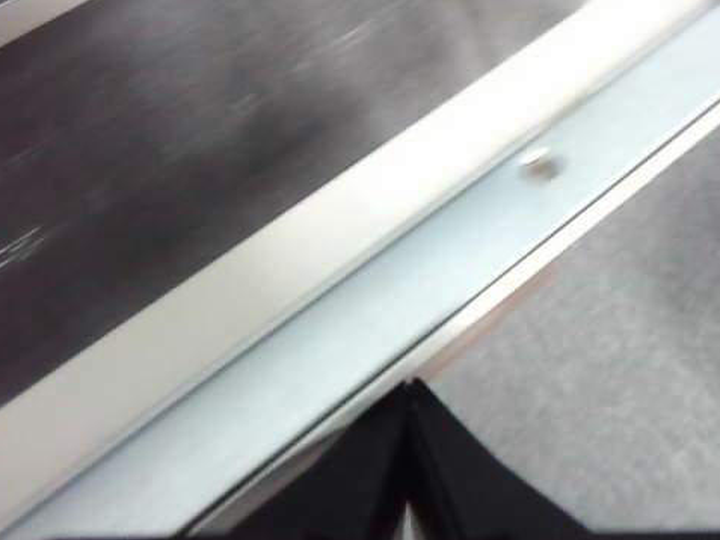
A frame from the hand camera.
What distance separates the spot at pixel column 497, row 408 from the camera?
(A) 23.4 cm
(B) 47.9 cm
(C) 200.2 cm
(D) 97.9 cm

(A)

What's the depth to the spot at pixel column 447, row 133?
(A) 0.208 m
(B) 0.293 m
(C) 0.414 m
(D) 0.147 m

(D)

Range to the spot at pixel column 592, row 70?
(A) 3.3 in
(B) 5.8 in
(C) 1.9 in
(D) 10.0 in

(B)

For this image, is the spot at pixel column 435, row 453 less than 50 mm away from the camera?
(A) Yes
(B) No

(B)

